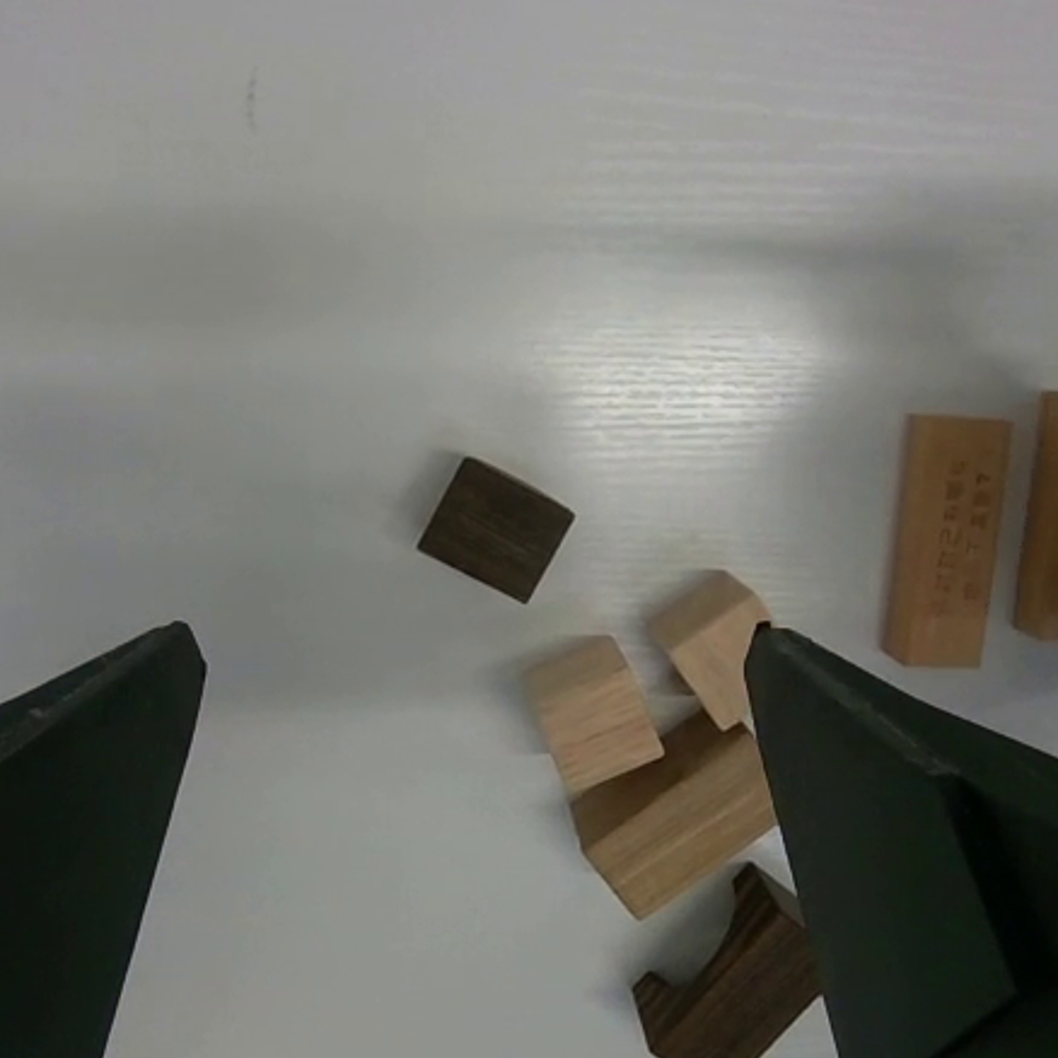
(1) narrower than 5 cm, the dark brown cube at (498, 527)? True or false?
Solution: true
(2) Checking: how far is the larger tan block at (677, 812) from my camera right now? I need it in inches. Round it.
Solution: Somewhere near 11 in.
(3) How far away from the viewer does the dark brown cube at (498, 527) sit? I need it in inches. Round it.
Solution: Close to 10 in.
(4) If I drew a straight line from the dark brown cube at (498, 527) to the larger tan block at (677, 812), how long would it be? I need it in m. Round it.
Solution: Straight line: 0.10 m.
